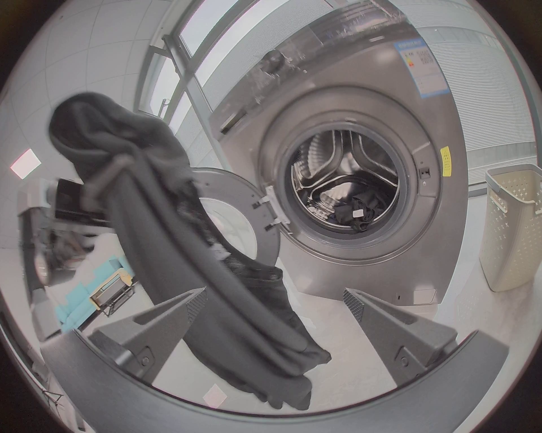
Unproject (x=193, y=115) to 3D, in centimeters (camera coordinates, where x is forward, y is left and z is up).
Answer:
(141.4, 93.9, 121.4)

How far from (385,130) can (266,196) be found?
0.34 metres

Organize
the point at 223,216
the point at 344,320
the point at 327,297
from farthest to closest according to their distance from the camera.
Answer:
the point at 327,297, the point at 344,320, the point at 223,216

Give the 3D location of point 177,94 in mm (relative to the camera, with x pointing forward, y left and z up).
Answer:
(1312, 1190, 1555)

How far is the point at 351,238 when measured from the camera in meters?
0.38

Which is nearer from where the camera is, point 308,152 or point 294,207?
point 294,207

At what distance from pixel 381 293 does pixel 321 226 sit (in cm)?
30.9

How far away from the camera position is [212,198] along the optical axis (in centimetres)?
37.4

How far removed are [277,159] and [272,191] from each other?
0.321 feet

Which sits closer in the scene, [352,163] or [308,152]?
[352,163]

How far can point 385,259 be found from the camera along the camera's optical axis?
12.75 inches

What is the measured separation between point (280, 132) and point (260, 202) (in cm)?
19.4

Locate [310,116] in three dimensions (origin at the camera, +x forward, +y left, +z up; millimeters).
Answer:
(272, -82, 215)

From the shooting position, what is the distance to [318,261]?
47.0 cm

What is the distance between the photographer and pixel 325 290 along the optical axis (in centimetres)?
53.5

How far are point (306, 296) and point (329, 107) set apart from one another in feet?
2.34

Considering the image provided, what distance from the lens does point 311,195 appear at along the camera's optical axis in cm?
70.0

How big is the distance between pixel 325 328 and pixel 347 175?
1.985 ft

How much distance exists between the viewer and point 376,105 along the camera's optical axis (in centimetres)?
19.0

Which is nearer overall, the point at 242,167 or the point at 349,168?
the point at 242,167

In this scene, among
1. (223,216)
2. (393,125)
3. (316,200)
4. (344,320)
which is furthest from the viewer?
(316,200)

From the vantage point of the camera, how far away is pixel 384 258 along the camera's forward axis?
32.7cm

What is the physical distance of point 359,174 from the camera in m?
0.52
